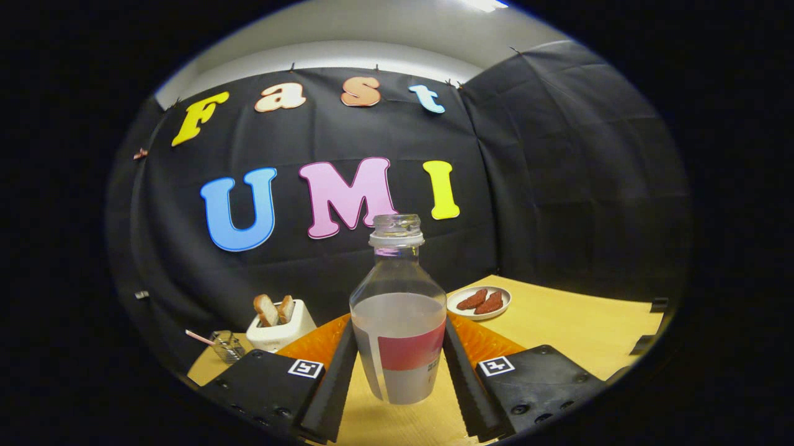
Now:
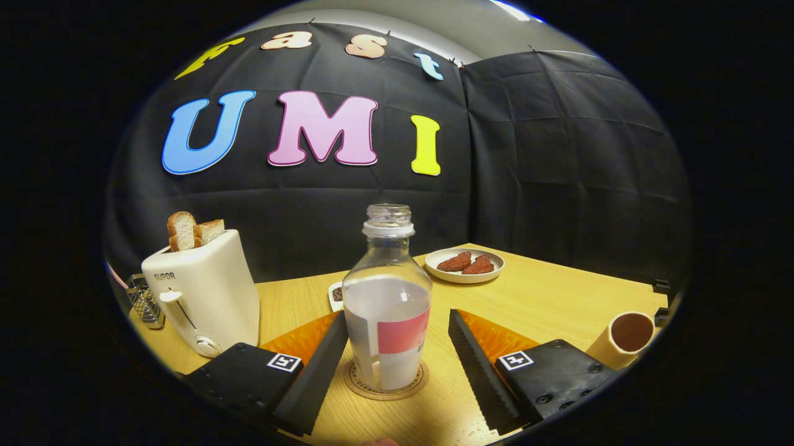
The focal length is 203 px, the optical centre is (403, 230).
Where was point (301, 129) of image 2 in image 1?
[329, 202]
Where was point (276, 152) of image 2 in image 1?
[313, 227]
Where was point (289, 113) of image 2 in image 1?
[314, 189]
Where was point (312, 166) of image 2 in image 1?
[347, 234]
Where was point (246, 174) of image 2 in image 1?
[293, 247]
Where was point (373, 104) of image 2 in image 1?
[385, 162]
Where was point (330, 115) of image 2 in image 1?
[350, 184]
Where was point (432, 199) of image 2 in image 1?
[456, 239]
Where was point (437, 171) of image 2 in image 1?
[456, 212]
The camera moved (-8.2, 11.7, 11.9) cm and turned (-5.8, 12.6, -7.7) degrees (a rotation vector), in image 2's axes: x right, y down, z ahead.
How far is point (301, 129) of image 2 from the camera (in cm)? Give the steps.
Same point in image 1: (329, 202)
Lens distortion: too large to triangulate
Estimated depth: about 46.5 cm
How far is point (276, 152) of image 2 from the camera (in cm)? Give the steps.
Same point in image 1: (313, 227)
Lens distortion: too large to triangulate
Estimated depth: about 43.4 cm
